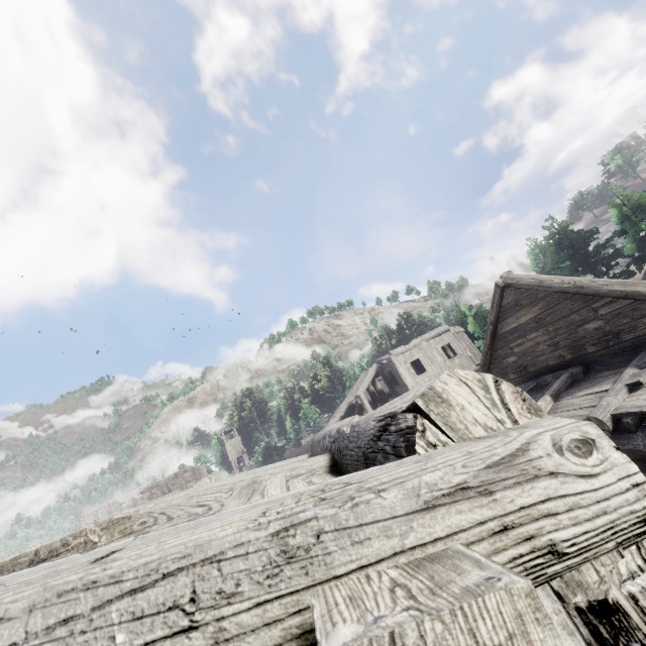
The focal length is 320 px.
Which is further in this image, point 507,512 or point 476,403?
point 476,403

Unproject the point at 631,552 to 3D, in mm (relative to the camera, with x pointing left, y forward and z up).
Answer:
(-868, 910, -647)

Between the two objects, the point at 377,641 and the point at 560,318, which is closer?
the point at 377,641

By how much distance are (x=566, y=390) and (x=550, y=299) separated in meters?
2.35

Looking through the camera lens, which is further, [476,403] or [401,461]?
[476,403]

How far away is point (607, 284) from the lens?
283 inches

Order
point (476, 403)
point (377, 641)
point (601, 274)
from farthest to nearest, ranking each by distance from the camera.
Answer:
point (601, 274) → point (476, 403) → point (377, 641)

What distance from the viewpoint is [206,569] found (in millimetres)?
766

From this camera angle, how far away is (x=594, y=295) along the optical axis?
24.4 feet

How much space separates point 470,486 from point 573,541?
29 centimetres

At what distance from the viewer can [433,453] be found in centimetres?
107

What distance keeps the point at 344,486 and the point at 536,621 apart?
1.67ft

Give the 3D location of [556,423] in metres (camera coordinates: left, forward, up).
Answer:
(-0.81, 1.11, -0.35)

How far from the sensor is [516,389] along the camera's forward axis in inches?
48.4

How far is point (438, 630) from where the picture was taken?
1.79 ft

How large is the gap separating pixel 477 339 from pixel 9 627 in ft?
90.5

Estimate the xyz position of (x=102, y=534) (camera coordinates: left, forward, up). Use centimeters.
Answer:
(149, 218, -143)

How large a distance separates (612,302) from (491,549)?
881cm

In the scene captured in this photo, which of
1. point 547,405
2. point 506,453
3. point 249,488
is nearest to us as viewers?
point 506,453

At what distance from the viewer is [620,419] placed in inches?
235

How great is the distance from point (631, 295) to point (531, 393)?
3.78 meters

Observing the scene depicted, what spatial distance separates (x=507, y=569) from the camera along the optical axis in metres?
0.65

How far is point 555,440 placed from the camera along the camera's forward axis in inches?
39.8
